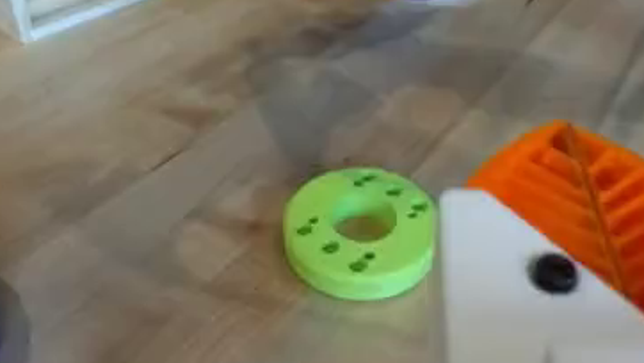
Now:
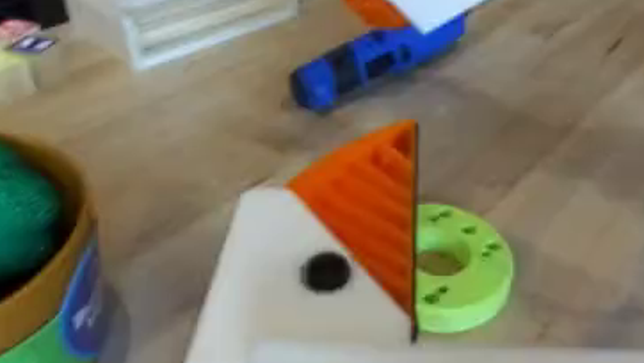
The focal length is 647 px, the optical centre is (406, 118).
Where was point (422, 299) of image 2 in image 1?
[349, 268]
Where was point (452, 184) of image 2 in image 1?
[374, 146]
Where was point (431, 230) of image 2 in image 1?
[355, 195]
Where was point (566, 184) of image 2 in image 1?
[491, 139]
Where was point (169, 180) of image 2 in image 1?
[69, 162]
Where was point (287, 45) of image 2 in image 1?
[194, 8]
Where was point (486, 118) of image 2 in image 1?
[408, 76]
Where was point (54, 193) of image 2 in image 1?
out of view
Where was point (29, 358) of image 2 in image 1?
out of view
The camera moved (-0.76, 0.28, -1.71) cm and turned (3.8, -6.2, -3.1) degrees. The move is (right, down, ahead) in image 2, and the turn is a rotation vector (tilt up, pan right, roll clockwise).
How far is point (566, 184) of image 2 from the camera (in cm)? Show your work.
Match in image 1: (491, 139)
Lens distortion: small
Without the rotation = (491, 139) rotated by (-3.8, 6.2, 3.1) degrees = (562, 190)
Disparity in y = 190 - 184 = 6 px, too small to triangulate
Estimated depth ~ 48.4 cm
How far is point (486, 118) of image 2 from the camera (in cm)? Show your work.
Match in image 1: (408, 76)
Lens distortion: small
Without the rotation = (408, 76) rotated by (-3.8, 6.2, 3.1) degrees = (479, 121)
Disparity in x = 479 - 486 = -7 px, too small to triangulate
Estimated depth ~ 55.1 cm
